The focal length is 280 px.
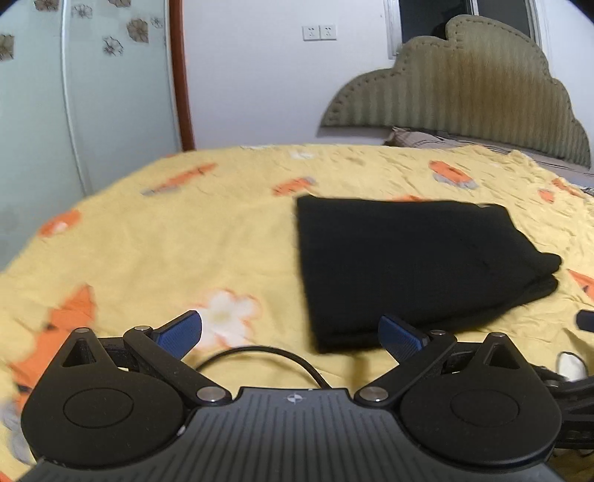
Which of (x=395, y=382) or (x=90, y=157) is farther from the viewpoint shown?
(x=90, y=157)

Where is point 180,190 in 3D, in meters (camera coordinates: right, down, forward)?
(-0.210, -0.109, 0.474)

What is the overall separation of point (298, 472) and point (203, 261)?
25.7cm

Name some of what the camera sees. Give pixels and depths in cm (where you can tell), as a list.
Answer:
- black cable [260, 348]
- pale wardrobe door [93, 104]: 65.9 cm

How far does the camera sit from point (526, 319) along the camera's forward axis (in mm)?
172

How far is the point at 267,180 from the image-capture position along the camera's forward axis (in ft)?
1.605

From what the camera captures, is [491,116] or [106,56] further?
[491,116]

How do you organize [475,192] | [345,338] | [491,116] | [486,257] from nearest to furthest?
[345,338]
[486,257]
[475,192]
[491,116]

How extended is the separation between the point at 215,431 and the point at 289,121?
148.6 cm

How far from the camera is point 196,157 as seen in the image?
72.1cm

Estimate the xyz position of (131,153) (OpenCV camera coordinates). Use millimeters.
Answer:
(-665, -392, 941)

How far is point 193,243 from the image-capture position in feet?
1.009

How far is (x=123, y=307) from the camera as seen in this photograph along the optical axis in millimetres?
215

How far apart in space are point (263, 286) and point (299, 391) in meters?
0.177

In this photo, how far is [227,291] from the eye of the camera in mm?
233

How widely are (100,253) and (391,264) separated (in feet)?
1.133

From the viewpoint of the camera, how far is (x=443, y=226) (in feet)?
0.863

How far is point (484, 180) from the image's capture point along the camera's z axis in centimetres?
47.8
